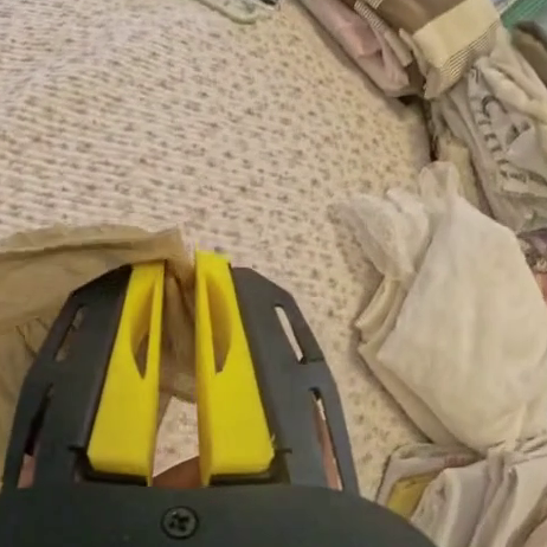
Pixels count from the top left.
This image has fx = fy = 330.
Operator: What depth does the camera see the spot at pixel (49,132) at? A rough figure will do.
Robot: 12 inches
Operator: Let me know the depth of the spot at pixel (339,2). A rough figure will do.
Robot: 21 inches
Operator: Tell me how far into the scene the spot at pixel (356,168) sits, measured from the camera. A rough figure will do.
Robot: 21 inches
Operator: Using depth, how far is the spot at pixel (379,365) from the spot at pixel (356,168)? A rough figure will do.
Robot: 12 inches
Operator: Tell me how far into the scene the spot at pixel (379,365) sits, measured from the camera. A rough figure will do.
Robot: 17 inches
Operator: Any idea how far the spot at pixel (95,127) is from the spot at pixel (114,117)? A rough figure will do.
Robot: 1 inch
Operator: If I'm looking through this camera, how far away is the spot at pixel (114,117)? A rough figure will do.
Robot: 14 inches
Operator: What's the depth to the spot at pixel (95,127)? A rough figure will do.
Robot: 13 inches
